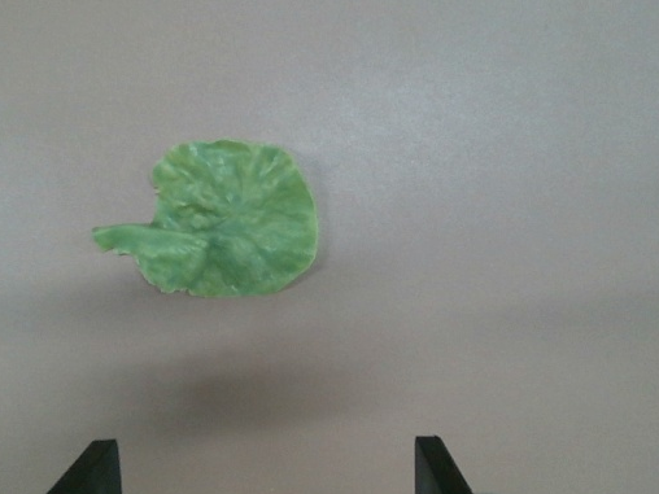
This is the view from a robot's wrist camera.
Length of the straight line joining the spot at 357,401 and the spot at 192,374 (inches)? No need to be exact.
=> 5
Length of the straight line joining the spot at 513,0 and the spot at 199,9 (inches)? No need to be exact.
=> 8
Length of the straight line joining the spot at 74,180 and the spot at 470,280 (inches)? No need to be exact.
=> 11
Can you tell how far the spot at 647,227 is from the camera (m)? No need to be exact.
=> 0.34
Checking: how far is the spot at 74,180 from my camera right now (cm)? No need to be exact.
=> 32
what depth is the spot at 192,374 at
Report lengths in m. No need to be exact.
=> 0.34
